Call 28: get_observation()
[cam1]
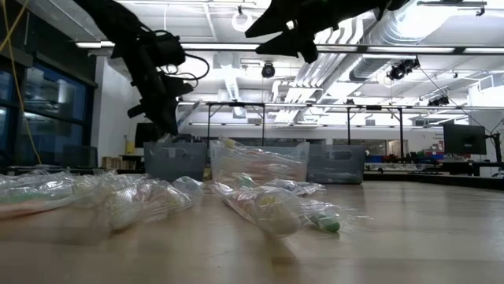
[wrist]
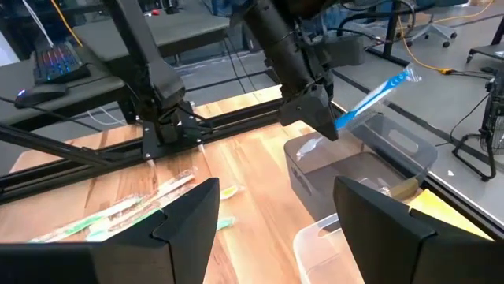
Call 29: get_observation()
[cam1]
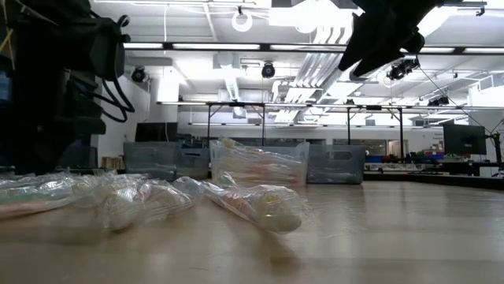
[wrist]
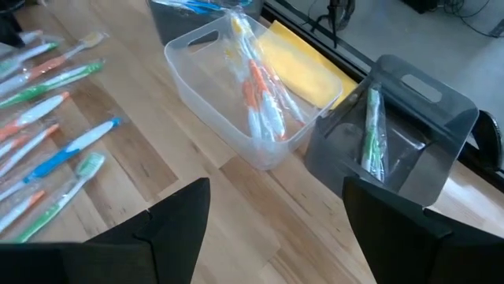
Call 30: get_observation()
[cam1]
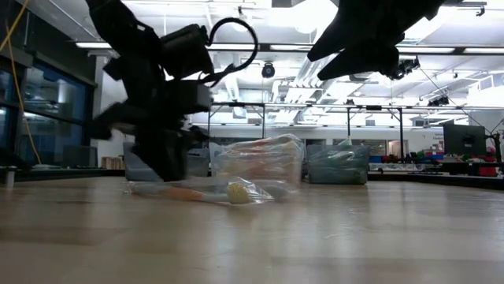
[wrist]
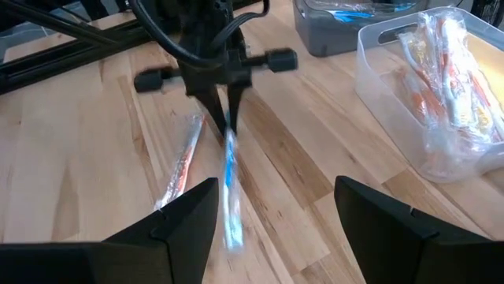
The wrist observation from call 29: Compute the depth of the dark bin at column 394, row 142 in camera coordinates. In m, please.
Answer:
approximately 0.367 m
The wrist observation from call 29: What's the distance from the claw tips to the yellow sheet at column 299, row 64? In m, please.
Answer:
approximately 0.360 m
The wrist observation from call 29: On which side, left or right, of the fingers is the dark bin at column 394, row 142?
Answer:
right
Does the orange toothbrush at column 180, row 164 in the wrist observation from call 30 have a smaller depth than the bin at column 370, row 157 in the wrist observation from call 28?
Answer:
yes
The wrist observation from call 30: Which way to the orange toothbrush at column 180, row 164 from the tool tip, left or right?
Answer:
left
